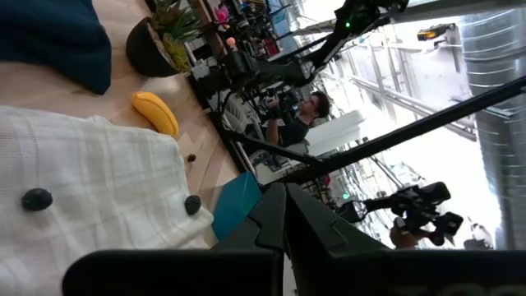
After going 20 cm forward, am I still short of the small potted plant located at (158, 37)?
yep
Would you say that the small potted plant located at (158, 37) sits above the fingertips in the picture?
Yep.
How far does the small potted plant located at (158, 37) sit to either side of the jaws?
I'd say 19.2 cm left.
